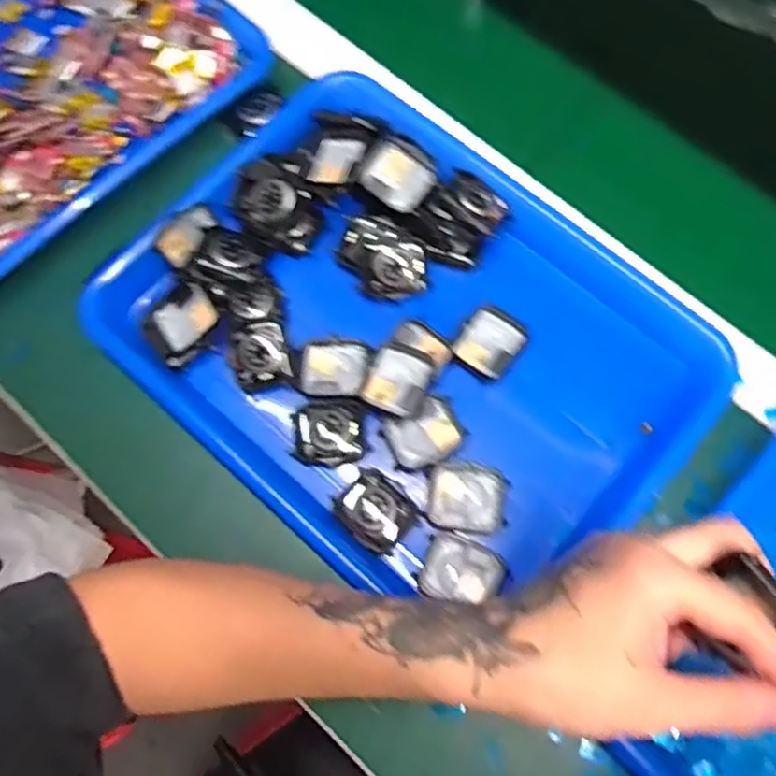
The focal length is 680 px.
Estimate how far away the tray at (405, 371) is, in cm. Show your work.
Endpoints: (229, 154), (622, 526)
Actual size ≈ 33.3 cm
Apparent size = √((622 − 229)² + (526 − 154)²) = 541 px
Depth = focal length × actual size ÷ apparent size = 680 × 33.3 ÷ 541 = 41.9 cm
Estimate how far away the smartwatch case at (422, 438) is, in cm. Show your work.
Endpoints: (390, 452), (455, 417)
Actual size ≈ 4.4 cm
Apparent size = √((455 − 390)² + (452 − 417)²) = 74 px
Depth = focal length × actual size ÷ apparent size = 680 × 4.4 ÷ 74 = 40.4 cm
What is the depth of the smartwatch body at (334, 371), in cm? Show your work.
Endpoints: (298, 368), (369, 368)
Actual size ≈ 4.4 cm
Apparent size = 369 − 298 = 71 px
Depth = focal length × actual size ÷ apparent size = 680 × 4.4 ÷ 71 = 42.1 cm
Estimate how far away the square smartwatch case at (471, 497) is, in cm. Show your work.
Endpoints: (427, 497), (506, 497)
Actual size ≈ 4.6 cm
Apparent size = 506 − 427 = 79 px
Depth = focal length × actual size ÷ apparent size = 680 × 4.6 ÷ 79 = 39.6 cm
